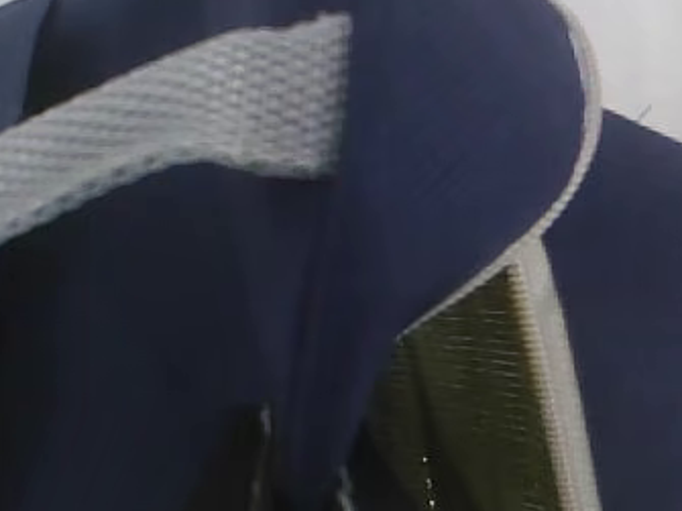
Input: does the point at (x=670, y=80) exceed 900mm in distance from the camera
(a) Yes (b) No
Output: b
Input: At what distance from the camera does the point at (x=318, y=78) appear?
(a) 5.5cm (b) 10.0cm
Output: b
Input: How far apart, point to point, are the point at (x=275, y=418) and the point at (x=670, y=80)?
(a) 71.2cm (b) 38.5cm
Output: b
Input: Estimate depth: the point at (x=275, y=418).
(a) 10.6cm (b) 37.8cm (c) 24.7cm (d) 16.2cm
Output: a
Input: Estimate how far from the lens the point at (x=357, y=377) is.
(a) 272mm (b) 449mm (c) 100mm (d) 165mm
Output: c
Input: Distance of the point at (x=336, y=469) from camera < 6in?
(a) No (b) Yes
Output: b
